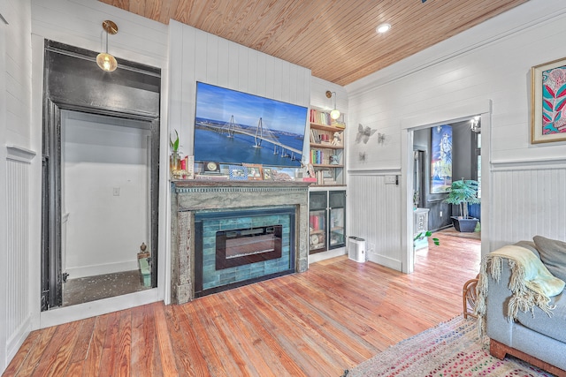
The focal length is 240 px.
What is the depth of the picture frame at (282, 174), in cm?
347.7
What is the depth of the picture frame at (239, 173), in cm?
304.9
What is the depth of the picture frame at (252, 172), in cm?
320.3
